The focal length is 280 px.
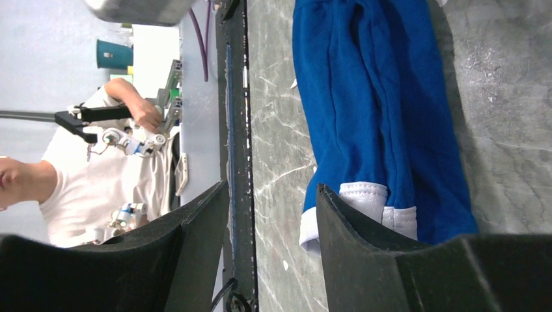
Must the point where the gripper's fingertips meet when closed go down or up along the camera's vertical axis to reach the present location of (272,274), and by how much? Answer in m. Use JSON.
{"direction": "down", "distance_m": 0.110}

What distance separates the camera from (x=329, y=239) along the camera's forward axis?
0.097 m

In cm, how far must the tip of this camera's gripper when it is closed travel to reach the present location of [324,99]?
7.0

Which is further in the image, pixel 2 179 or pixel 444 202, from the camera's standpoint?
pixel 2 179

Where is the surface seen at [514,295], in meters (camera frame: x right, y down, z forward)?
(0.025, 0.015, 0.030)

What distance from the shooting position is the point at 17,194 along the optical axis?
893 millimetres

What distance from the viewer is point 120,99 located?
1.035 meters

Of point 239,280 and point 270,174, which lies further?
point 239,280

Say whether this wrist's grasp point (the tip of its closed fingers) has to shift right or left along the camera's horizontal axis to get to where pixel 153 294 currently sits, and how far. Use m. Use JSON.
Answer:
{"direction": "left", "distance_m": 0.023}

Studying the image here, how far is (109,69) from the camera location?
2.527 meters

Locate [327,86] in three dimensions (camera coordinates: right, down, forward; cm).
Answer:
(2.9, -4.3, 17.7)

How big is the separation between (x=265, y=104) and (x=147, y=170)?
3.087 ft

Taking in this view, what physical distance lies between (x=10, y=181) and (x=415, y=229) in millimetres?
1173

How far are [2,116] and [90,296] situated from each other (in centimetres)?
305.5

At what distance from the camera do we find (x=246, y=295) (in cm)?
36.4

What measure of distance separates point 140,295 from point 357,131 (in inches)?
4.81

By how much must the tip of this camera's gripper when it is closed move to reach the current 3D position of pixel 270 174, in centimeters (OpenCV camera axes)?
(-0.6, 0.3, 16.1)

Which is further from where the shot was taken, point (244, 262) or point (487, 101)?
point (244, 262)

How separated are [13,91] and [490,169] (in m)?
3.103

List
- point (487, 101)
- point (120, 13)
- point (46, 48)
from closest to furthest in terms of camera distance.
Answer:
point (120, 13)
point (487, 101)
point (46, 48)

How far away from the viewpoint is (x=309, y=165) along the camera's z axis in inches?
9.61

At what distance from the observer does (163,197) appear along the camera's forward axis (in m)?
1.107

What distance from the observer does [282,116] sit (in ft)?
0.945

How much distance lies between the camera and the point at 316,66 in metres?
0.184

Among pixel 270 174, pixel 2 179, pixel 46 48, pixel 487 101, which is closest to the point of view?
pixel 487 101

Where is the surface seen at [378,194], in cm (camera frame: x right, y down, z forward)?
(4.6, 1.8, 13.2)

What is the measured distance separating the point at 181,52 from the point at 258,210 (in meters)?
0.697
